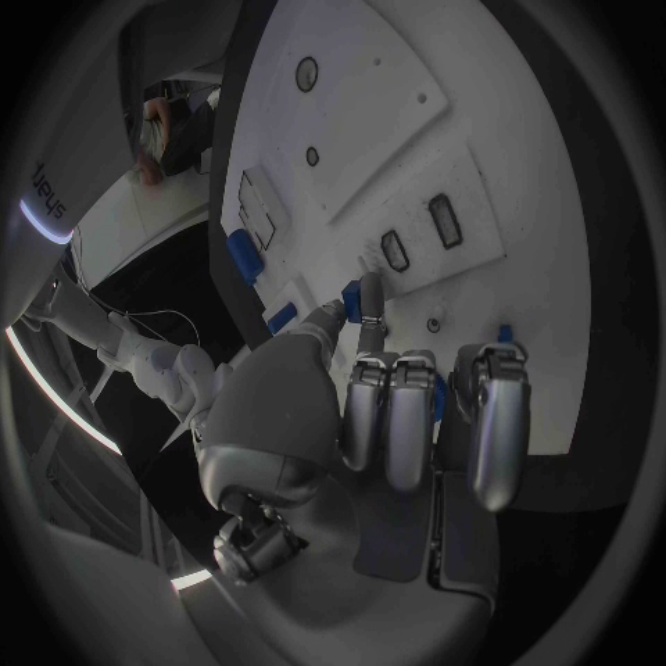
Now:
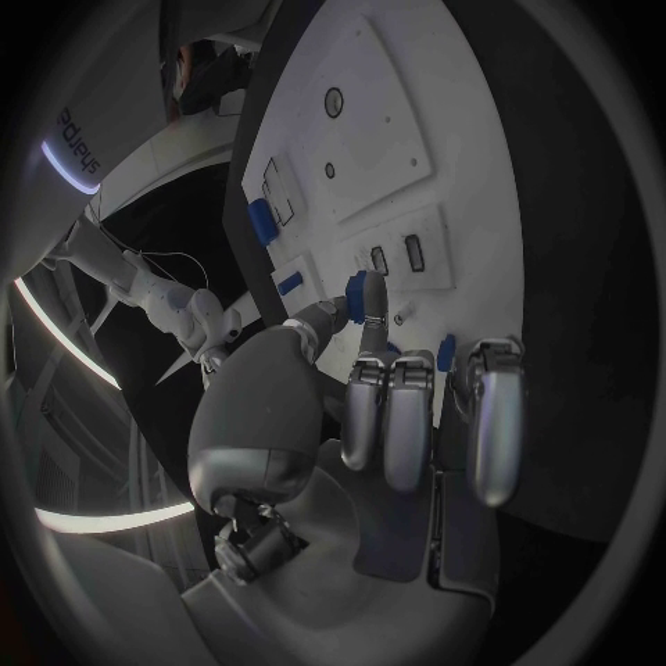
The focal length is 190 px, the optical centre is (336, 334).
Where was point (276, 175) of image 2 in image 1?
[251, 190]
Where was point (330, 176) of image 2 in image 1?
[314, 163]
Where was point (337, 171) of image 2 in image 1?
[321, 152]
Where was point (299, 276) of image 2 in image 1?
[291, 308]
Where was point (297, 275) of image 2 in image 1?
[290, 306]
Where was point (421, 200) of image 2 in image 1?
[439, 149]
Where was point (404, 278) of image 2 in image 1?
[434, 263]
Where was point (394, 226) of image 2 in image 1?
[410, 194]
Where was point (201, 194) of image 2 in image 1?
[191, 253]
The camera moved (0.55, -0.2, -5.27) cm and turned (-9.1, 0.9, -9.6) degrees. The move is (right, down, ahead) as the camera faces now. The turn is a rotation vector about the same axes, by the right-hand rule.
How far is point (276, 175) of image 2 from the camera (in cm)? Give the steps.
Same point in image 1: (251, 190)
Lens distortion: too large to triangulate
Estimated depth ≈ 18.9 cm
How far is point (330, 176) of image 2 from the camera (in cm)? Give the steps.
Same point in image 1: (314, 163)
Lens distortion: too large to triangulate
Estimated depth ≈ 15.1 cm
